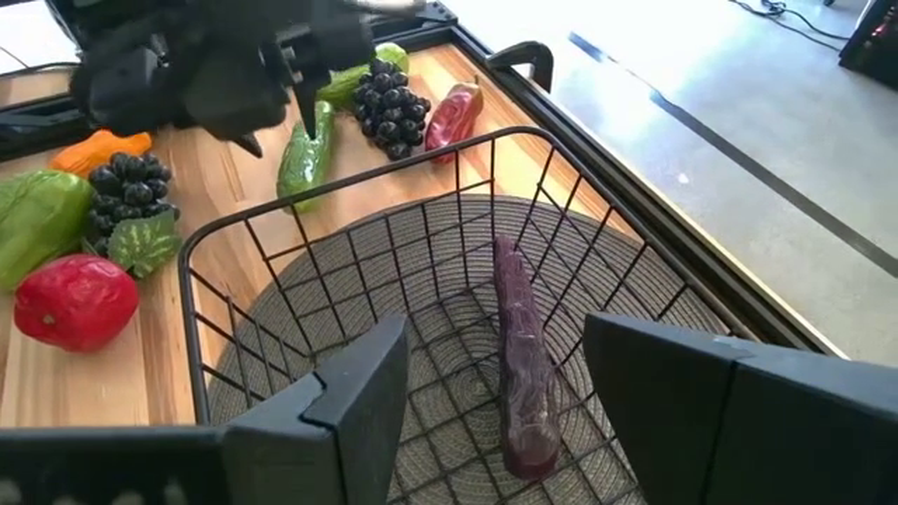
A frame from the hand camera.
The basket at pixel column 278, row 307 doesn't move. Which direction in the frame, up or down, does the green cucumber at pixel column 303, row 162 have to travel to reach it?
Answer: Down
In terms of the image's left and right, which way does the green pepper at pixel column 45, row 195 go to reach the basket at pixel column 278, row 307?
Answer: Right
Which lateral side of the fingertips, as seen in the photo, is the green cucumber at pixel column 303, row 162 on?
Answer: Left
Tell me whether the green pepper at pixel column 45, row 195 needs to go down or up in the image to reach the basket at pixel column 278, row 307.
Answer: Down
